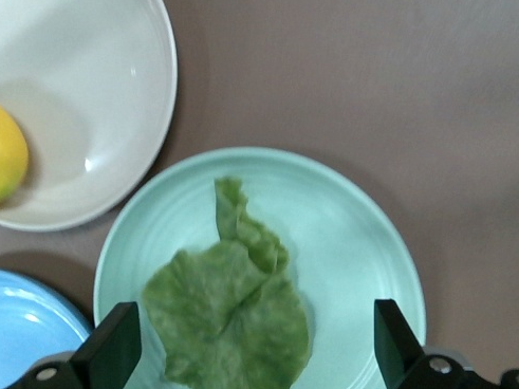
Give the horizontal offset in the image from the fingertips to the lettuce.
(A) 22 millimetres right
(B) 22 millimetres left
(B) 22 millimetres left

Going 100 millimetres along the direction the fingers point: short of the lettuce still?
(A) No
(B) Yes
(A) No

